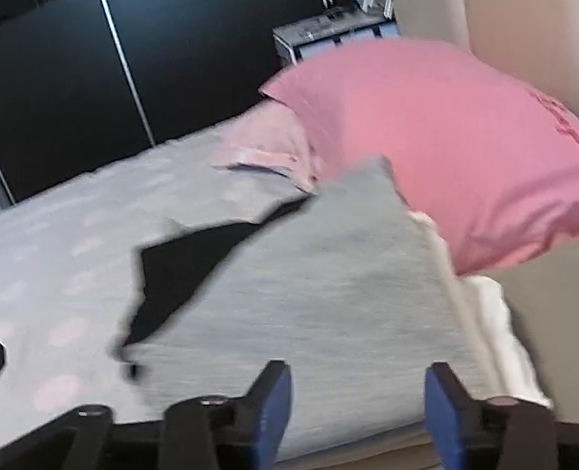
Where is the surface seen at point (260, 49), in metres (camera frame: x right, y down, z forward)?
(-0.135, -0.773, 2.240)

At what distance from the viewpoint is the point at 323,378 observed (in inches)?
10.51

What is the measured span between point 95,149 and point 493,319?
87.65 inches

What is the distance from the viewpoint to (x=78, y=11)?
6.751 ft

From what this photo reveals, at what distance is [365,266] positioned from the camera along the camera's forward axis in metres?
0.317

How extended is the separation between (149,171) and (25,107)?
1.228 meters

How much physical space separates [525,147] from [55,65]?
2.058 metres

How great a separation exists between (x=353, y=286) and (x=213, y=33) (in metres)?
2.099

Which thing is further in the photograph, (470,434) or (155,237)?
(155,237)

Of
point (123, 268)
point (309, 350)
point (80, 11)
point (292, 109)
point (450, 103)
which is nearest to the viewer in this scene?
point (309, 350)

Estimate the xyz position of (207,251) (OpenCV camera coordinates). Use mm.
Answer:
(-57, 11, 381)

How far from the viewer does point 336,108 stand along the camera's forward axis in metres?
0.814

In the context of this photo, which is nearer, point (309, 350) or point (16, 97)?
point (309, 350)

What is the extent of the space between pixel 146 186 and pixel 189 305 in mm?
957

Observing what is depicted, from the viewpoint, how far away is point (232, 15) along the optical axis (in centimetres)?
216.8

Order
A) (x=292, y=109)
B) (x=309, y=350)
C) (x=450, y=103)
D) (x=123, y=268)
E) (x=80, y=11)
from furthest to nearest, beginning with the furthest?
(x=80, y=11)
(x=292, y=109)
(x=123, y=268)
(x=450, y=103)
(x=309, y=350)

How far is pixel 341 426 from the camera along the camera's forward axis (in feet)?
0.793

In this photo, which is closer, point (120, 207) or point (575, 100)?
point (575, 100)

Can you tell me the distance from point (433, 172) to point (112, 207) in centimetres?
78.1

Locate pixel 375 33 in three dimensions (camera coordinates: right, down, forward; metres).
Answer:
(0.248, -0.611, 1.589)

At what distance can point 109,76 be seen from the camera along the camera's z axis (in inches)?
86.21

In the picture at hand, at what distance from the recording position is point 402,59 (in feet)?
2.805

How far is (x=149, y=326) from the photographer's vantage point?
32.4cm
